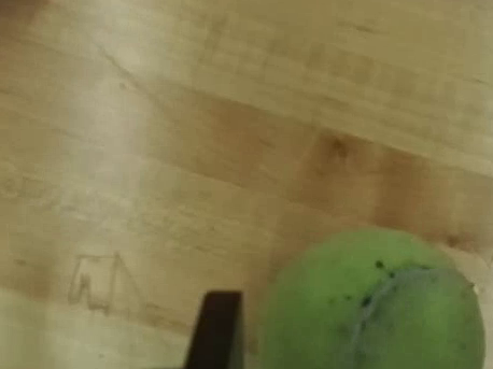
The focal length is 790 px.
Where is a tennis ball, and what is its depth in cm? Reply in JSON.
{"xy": [374, 334], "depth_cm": 20.7}
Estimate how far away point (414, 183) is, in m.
0.264
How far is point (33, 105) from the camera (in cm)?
25.5
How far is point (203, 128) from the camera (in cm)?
25.9
